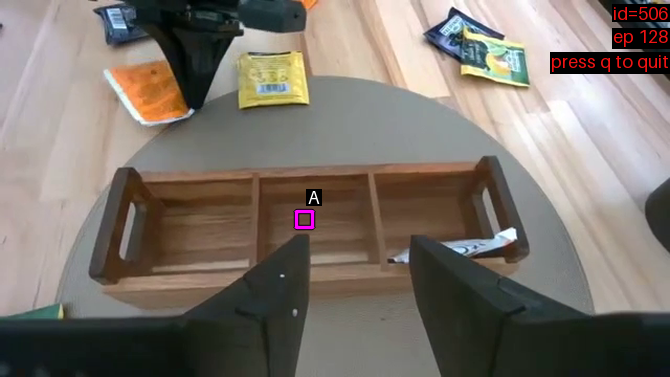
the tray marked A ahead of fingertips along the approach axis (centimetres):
13.7
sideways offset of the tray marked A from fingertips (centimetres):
left: 3.2
